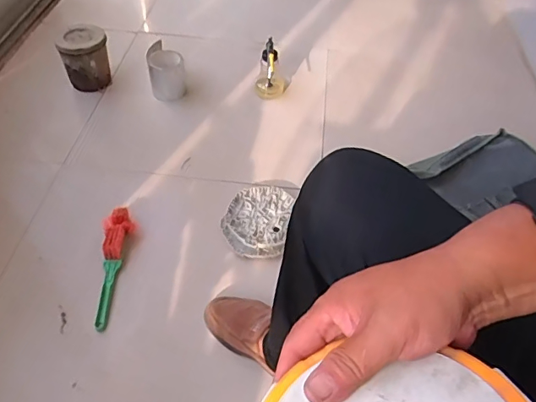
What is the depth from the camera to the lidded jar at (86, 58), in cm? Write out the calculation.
Edges: (83, 23), (83, 91)
Physical span across the line of sight ~ 18.0 cm
Span in pixels = 91 - 23 = 68 px
Focal length ~ 480 px
Distance = focal length * physical span / span in pixels = 480 * 18.0 / 68 = 127.1 cm
